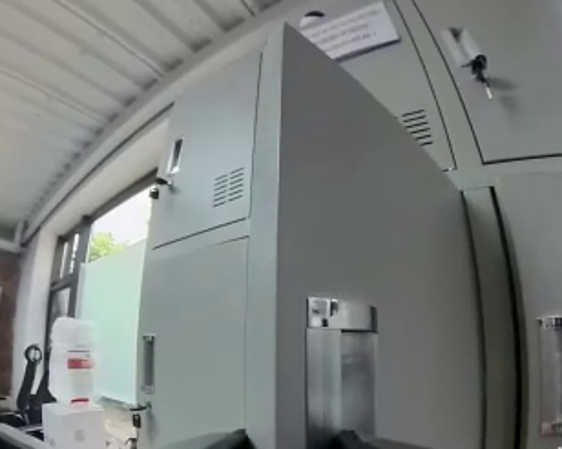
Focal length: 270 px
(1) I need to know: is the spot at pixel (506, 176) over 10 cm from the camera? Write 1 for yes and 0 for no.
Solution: 1
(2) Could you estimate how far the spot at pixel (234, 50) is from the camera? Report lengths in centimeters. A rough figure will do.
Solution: Approximately 147 cm
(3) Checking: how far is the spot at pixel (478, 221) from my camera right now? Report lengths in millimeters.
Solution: Approximately 257 mm
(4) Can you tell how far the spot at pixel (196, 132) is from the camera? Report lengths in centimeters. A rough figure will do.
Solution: Approximately 62 cm
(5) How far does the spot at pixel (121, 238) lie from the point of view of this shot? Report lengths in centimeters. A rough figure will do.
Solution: Approximately 227 cm
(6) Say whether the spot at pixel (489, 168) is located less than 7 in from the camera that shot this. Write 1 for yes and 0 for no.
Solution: 0
